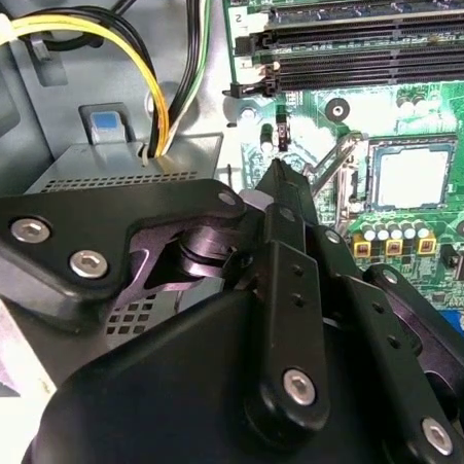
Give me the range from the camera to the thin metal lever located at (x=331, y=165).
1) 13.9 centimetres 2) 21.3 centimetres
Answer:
2
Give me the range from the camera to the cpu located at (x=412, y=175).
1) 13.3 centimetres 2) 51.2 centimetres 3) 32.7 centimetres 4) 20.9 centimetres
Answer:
4
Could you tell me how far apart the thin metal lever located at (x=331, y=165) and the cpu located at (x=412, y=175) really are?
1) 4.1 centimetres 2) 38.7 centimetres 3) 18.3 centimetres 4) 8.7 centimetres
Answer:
1
